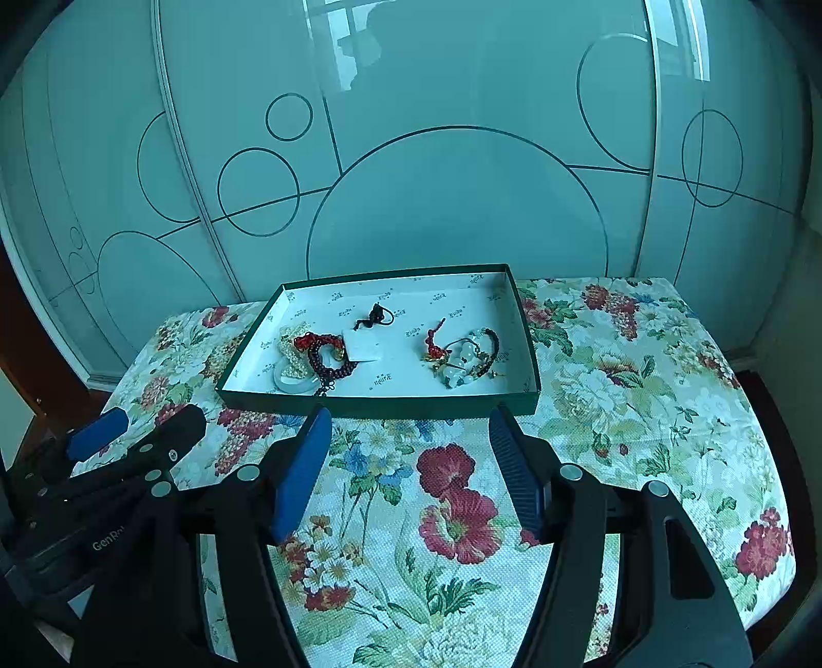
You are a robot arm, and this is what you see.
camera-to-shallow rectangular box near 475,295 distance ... 41.3 centimeters
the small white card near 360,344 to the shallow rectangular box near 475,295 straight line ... 16.4 centimeters
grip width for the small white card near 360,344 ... 4.0 centimeters
